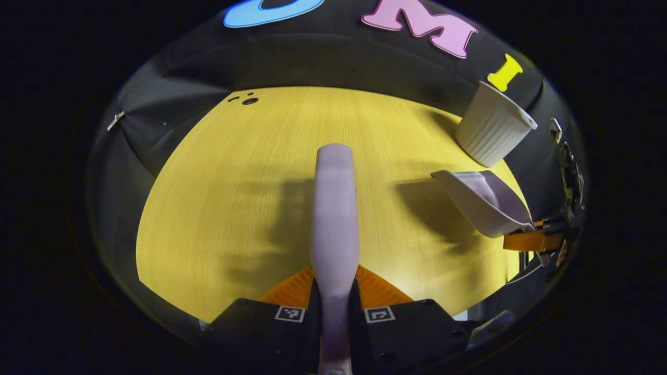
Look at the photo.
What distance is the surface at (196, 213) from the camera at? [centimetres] 19.9 centimetres
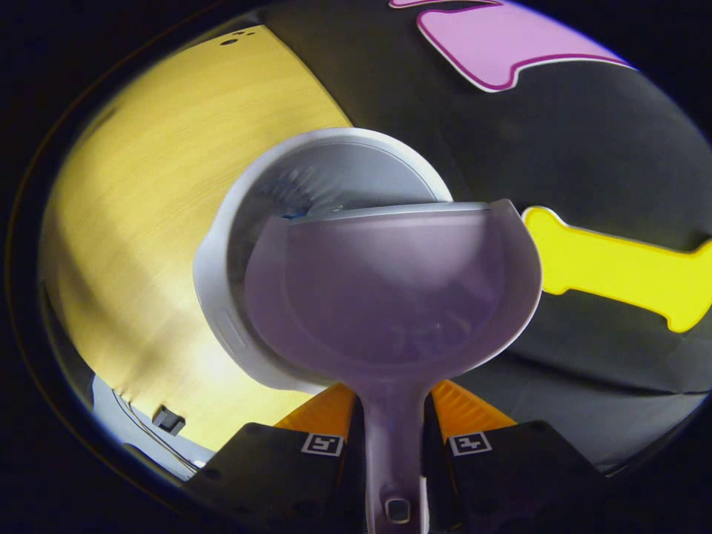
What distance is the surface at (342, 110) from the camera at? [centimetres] 37.8 centimetres
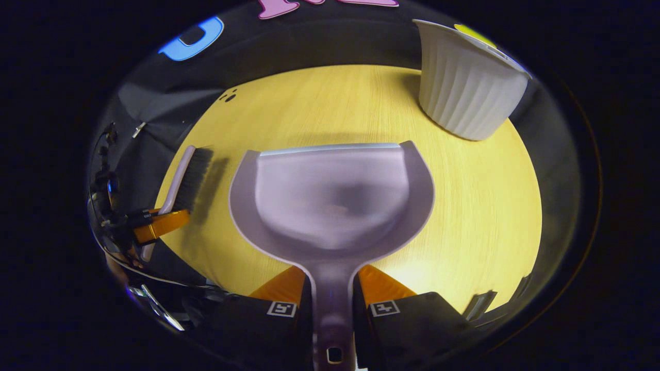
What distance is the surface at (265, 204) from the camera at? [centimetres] 15.9 centimetres
